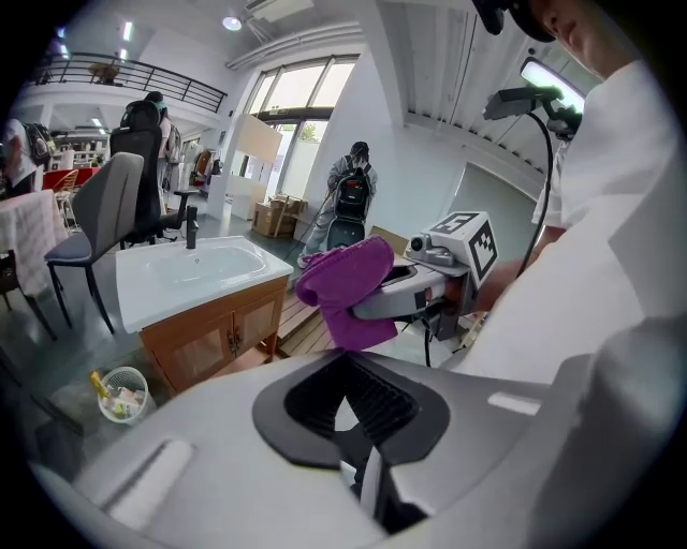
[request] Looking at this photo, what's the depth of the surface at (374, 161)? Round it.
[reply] Close to 237 centimeters.
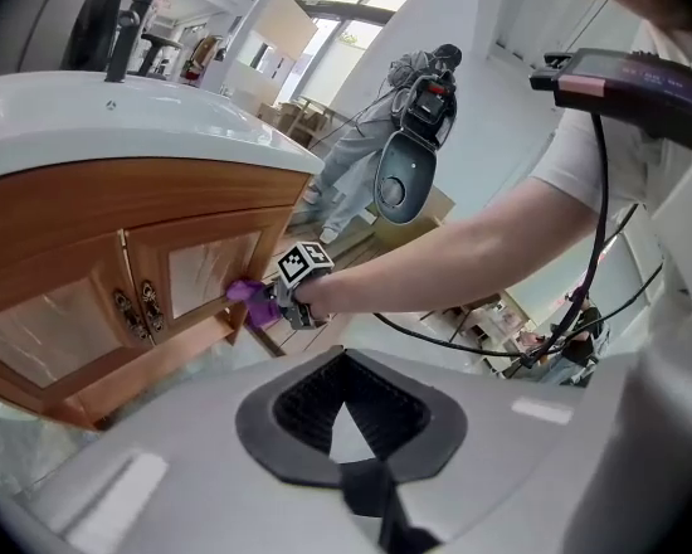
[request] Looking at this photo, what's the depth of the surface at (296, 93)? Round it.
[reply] Close to 229 centimeters.
